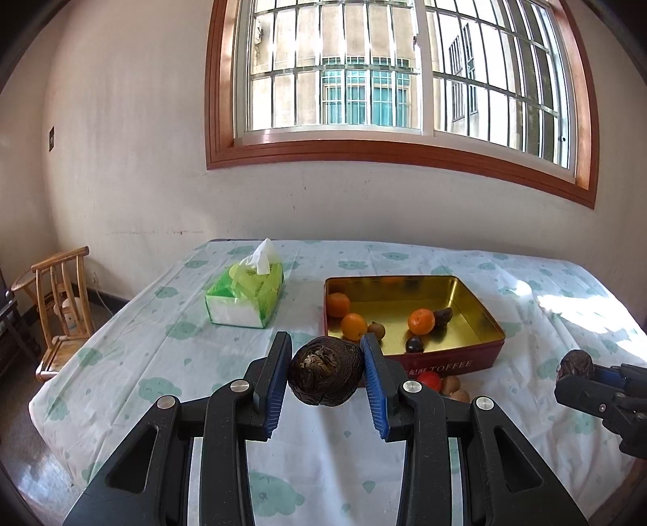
i need the depth for the spot at (373,327)
Roughly is fine. Tell me briefly.
Close to 327mm.
Give me the range from the camera to the spot at (210,272). Roughly is fine. Tell me briefly.
Around 522mm.
How far apart, point to point, are the spot at (210,272) and the spot at (487,378)? Roughly is fine. Answer in a sentence.
They're about 559mm apart.
Please report the distance between the lens and the spot at (271,353). Roughly is fine. Tell me briefly.
About 99mm from the camera.
I need to know which of the spot at (487,378) and the spot at (343,174) is farther from the camera. Answer in a sentence.
My answer is the spot at (343,174).
What distance is the spot at (308,149) from the camera at? Roughly is fine. Tell me briefly.
Depth: 693mm.
Distance of the spot at (282,111) from the lens? Roughly is fine. Tell me briefly.
Depth: 840mm.
